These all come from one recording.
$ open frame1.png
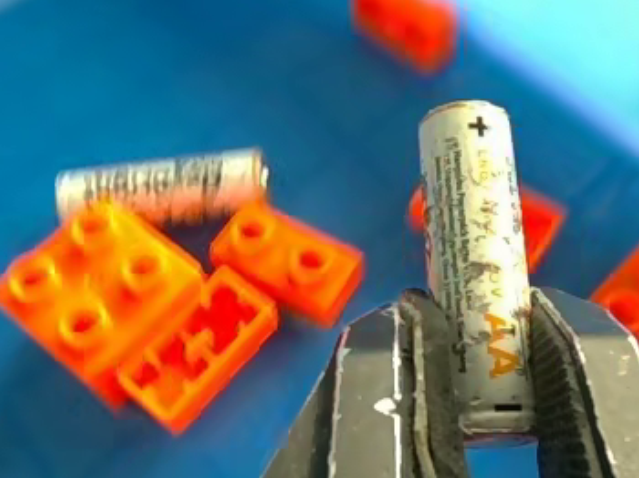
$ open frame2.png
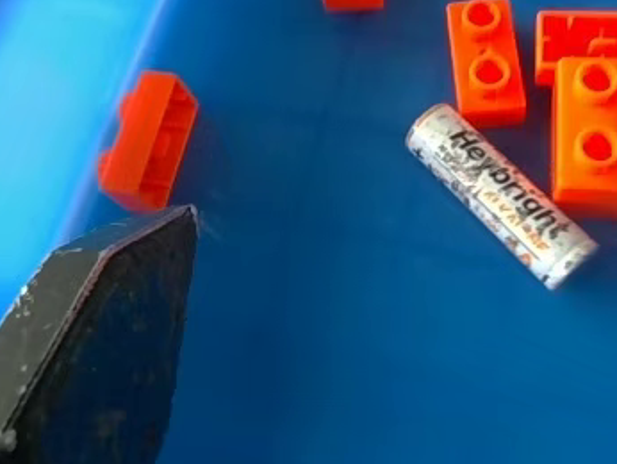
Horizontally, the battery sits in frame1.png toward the right.
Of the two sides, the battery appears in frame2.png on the right.
